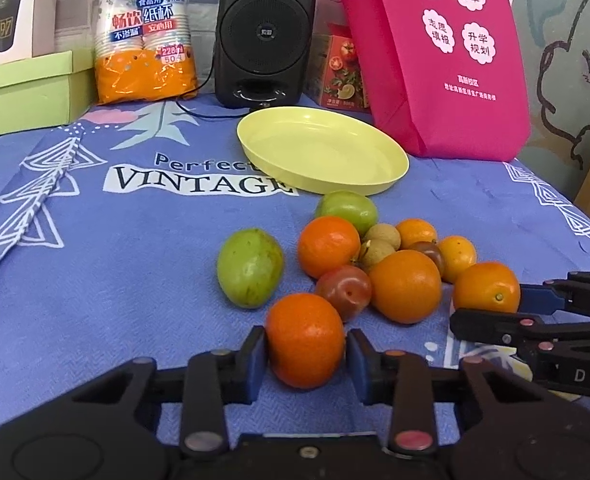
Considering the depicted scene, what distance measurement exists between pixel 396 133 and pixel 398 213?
15.1 centimetres

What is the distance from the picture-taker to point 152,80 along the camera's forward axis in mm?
427

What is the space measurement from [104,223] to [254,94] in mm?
310

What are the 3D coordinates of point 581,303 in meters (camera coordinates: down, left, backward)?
(0.039, -0.184, -0.173)

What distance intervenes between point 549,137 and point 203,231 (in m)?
1.023

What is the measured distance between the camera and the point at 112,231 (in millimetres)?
227

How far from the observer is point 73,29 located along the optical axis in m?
0.414

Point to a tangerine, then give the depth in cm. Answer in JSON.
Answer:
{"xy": [305, 340], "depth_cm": 13.2}

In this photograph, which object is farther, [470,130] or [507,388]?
[470,130]

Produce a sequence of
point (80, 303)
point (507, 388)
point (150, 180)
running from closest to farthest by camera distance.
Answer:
1. point (507, 388)
2. point (80, 303)
3. point (150, 180)

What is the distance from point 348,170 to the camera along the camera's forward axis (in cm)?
35.5

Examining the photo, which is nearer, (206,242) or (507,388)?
(507,388)

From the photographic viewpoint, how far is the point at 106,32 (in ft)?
1.231

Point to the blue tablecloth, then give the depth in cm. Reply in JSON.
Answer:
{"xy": [54, 298], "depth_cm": 17.0}

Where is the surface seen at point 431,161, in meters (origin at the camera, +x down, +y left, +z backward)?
(-0.102, -0.174, -0.430)

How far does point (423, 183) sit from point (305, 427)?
0.300 metres

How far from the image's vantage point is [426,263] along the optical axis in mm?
194

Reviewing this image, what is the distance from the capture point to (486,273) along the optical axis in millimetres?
192

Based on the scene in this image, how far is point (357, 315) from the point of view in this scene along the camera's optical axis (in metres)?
0.189
